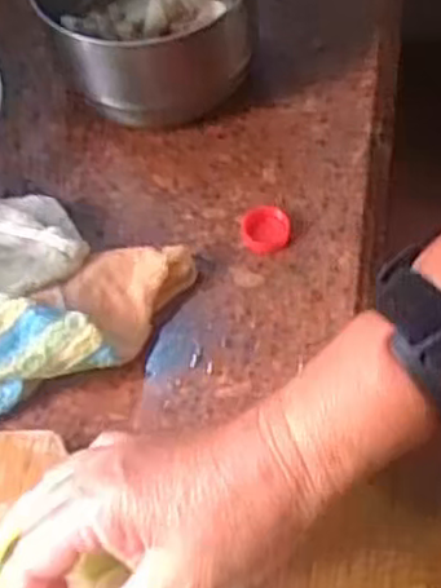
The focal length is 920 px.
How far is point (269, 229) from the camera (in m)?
0.540
